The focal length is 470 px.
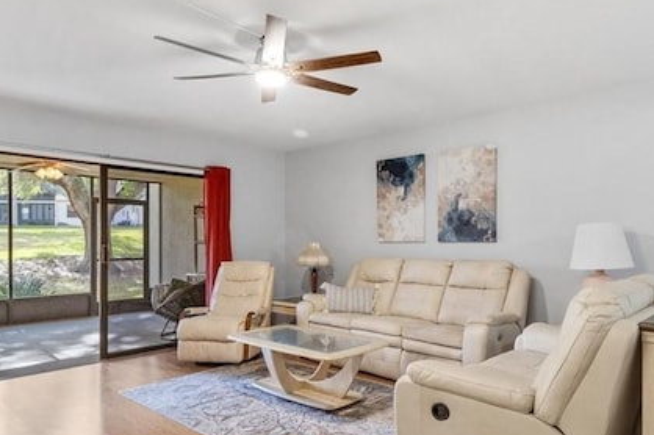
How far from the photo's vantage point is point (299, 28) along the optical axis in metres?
2.67

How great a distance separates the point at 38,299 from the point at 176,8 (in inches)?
239

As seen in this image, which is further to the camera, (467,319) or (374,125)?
(374,125)

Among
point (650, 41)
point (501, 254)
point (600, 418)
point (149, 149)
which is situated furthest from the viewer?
point (149, 149)

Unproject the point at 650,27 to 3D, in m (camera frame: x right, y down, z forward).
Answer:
(1.82, -1.07, 2.62)

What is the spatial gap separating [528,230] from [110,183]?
462 centimetres

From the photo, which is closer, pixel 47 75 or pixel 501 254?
pixel 47 75

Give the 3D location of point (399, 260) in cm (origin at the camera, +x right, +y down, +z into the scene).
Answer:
(76, 45, 480)

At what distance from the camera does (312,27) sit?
2642 millimetres

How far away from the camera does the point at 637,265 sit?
3.45 metres

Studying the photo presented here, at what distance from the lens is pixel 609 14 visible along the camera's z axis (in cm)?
248

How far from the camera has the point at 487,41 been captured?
2.83m

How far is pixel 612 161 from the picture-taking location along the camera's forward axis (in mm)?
3618

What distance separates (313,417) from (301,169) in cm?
362

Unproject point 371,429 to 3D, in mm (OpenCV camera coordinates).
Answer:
(282, 1326, 2859)

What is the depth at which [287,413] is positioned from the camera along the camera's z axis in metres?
3.14

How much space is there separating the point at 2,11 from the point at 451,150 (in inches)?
141

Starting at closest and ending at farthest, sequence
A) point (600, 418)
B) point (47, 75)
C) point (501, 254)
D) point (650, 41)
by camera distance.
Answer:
point (600, 418) → point (650, 41) → point (47, 75) → point (501, 254)

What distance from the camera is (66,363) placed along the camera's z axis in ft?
15.1

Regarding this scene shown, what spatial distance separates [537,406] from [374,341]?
172 cm

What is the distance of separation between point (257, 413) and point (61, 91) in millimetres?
2914

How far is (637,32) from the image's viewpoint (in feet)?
8.79

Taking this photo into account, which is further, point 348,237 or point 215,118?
point 348,237
